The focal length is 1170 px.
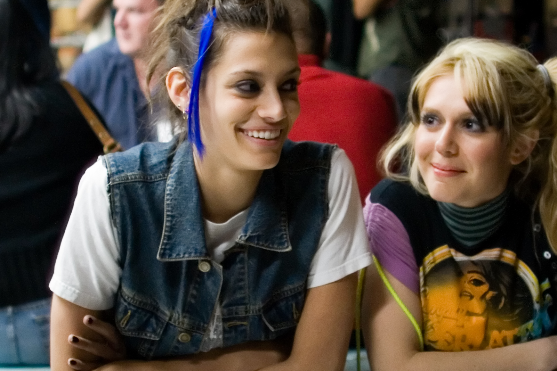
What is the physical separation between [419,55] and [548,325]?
4.10m

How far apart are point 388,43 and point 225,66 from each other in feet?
14.0

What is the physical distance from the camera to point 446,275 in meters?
2.23

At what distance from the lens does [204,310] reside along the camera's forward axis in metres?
2.05

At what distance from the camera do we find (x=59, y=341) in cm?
198

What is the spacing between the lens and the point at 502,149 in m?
2.28

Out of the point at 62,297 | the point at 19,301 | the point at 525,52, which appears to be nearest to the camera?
the point at 62,297

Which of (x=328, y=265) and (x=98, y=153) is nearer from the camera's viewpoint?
(x=328, y=265)

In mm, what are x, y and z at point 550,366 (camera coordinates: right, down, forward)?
(481, 321, 2064)

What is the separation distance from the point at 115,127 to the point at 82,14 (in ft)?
6.16

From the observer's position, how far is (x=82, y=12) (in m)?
5.86

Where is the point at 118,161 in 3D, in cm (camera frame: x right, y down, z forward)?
(-28, -4, 207)

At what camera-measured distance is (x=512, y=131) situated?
2.29 metres

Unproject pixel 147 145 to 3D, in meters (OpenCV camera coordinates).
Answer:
(-0.24, -0.07, 2.12)

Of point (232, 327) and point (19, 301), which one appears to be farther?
point (19, 301)

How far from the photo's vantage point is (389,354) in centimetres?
210

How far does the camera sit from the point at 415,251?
223 centimetres

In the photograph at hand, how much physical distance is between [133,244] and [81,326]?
166 mm

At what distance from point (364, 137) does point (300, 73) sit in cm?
67

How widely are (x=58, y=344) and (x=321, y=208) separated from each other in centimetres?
52

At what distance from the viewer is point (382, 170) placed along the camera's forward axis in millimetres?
2733

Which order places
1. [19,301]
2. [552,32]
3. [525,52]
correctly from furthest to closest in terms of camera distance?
[552,32], [19,301], [525,52]

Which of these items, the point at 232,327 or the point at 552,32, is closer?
the point at 232,327
